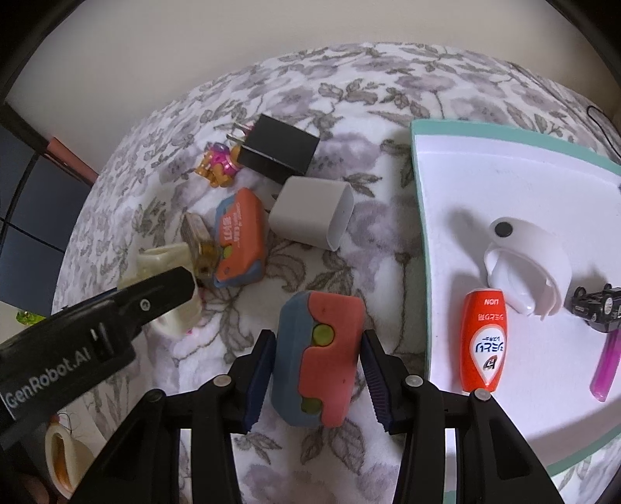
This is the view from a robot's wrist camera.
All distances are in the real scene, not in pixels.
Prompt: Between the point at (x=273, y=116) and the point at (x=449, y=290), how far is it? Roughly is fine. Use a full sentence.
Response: The direct distance between the point at (x=449, y=290) and the point at (x=273, y=116) works out to 9in.

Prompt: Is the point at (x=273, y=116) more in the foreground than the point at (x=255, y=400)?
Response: no

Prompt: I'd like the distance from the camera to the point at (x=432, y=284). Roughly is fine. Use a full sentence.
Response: Along the camera's viewing axis, the point at (x=432, y=284) is 5in out.

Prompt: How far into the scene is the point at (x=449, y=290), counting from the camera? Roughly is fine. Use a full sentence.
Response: Measured from the camera, the point at (x=449, y=290) is 5in away.

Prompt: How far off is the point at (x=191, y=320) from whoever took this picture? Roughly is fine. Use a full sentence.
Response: From the lens, the point at (x=191, y=320) is about 5in away.

